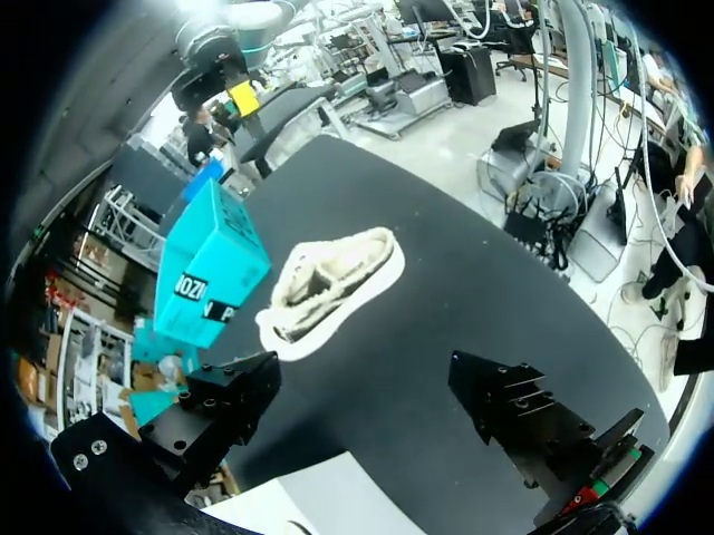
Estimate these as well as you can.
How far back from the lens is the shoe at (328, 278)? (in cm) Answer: about 30.2 centimetres
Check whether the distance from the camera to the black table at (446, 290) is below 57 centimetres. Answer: yes
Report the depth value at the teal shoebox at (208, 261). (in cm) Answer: about 37.2 centimetres
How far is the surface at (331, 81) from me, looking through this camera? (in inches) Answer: about 103.1 inches
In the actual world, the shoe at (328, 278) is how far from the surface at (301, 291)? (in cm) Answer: about 6.3 centimetres
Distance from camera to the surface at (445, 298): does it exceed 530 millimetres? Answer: no
